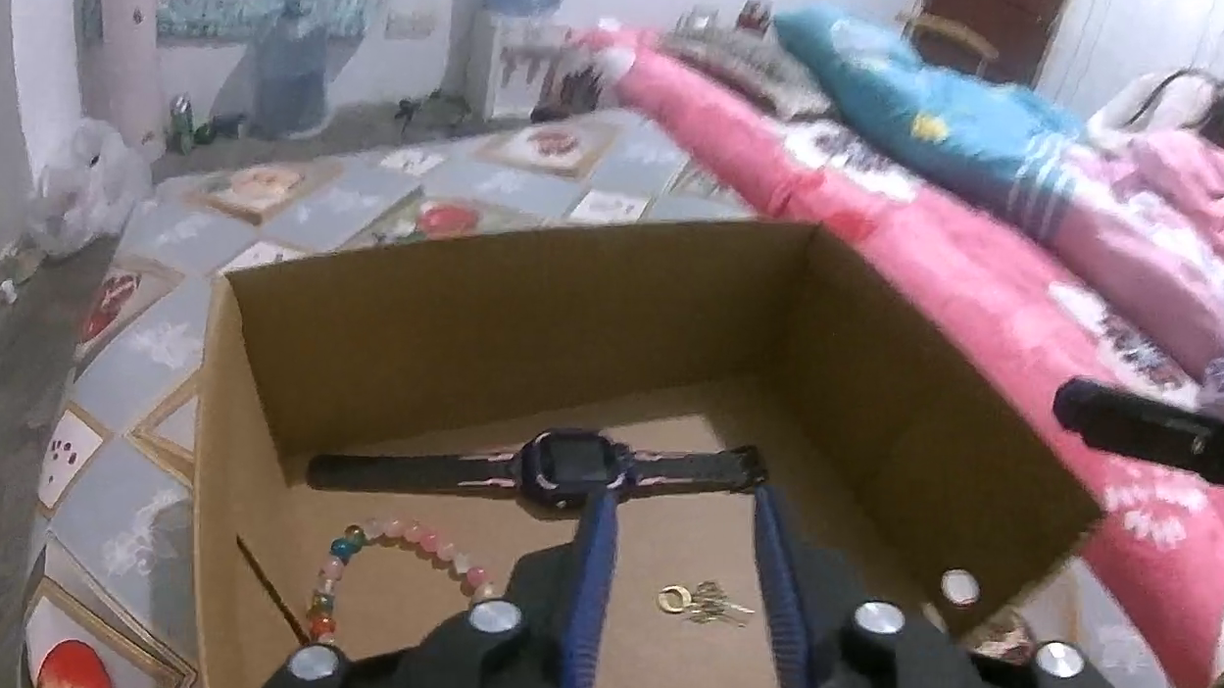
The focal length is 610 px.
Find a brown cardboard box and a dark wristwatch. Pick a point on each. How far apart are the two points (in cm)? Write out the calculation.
Brown cardboard box: pixel (667, 335), depth: about 33.4 cm
Dark wristwatch: pixel (564, 464), depth: about 29.2 cm
Offset across the image: about 8.1 cm
Depth offset = 33.4 - 29.2 = 4.2 cm
Total distance = sqrt(offset across the image^2 + depth offset^2) = sqrt(8.1^2 + 4.2^2) = 9.1 cm
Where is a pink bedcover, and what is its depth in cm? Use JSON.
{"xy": [1168, 548], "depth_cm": 30.7}
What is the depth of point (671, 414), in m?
0.349
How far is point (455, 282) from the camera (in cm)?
25.1
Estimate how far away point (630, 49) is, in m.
0.831
